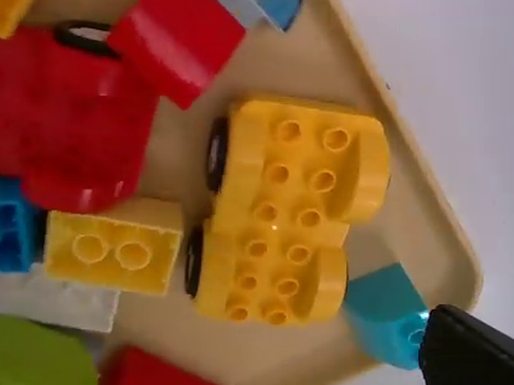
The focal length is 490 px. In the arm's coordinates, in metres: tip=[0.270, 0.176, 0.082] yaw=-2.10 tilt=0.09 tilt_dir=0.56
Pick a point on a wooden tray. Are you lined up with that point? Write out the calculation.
Wooden tray: at (317, 44)
Spot straight below the gripper: (212, 149)
Gap right in the image ≈ 0.037 m
Gap up in the image ≈ 0.037 m
Image right, in the arm's axes = (cos(yaw), sin(yaw)) = (cos(-2.10), sin(-2.10)) = (-0.505, -0.863)
Image up, in the arm's axes = (-sin(yaw), cos(yaw)) = (0.863, -0.505)
Move = gap right × image right + gap up × image up = 0.037 × (-0.505, -0.863) + 0.037 × (0.863, -0.505) = (0.013, -0.051) m
Target = tip + move = (0.270, 0.176) + (0.013, -0.051) = (0.283, 0.125) m
Distance to move = √(0.013² + (-0.051)²) = 0.053 m
Lined up (within 0.02 m)? 0.053 ≥ 0.02, so no
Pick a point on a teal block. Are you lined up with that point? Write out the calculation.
Teal block: at (385, 316)
Spot straight below the gripper: (212, 149)
Gap right in the image ≈ 0.075 m
Gap up in the image ≈ -0.074 m
Image right, in the arm's axes = (cos(yaw), sin(yaw)) = (cos(-2.10), sin(-2.10)) = (-0.505, -0.863)
Image up, in the arm's axes = (-sin(yaw), cos(yaw)) = (0.863, -0.505)
Move = gap right × image right + gap up × image up = 0.075 × (-0.505, -0.863) + (-0.074) × (0.863, -0.505) = (-0.102, -0.027) m
Target = tip + move = (0.270, 0.176) + (-0.102, -0.027) = (0.168, 0.149) m
Distance to move = √((-0.102)² + (-0.027)²) = 0.106 m
Lined up (within 0.02 m)? 0.106 ≥ 0.02, so no
